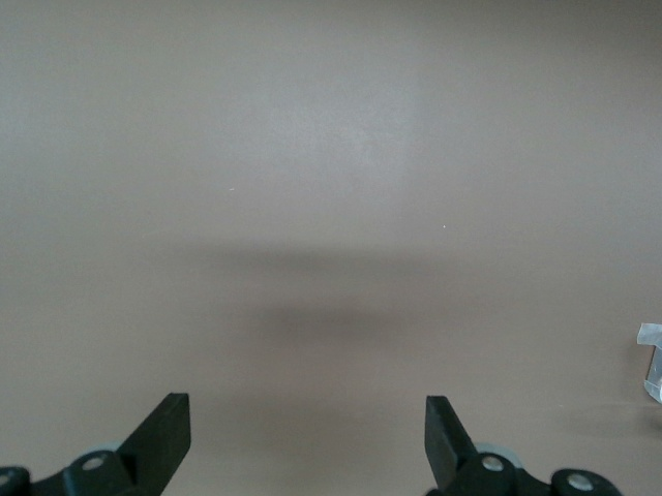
the surface at 442,296 depth from viewpoint = 53 centimetres
depth of the surface at 620,353 = 55 centimetres
the surface at 228,234 range from camera = 51 centimetres
depth to the surface at 128,310 = 53 centimetres
the surface at 487,346 depth value = 55 centimetres
sensor-to-surface at 4,243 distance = 51 centimetres
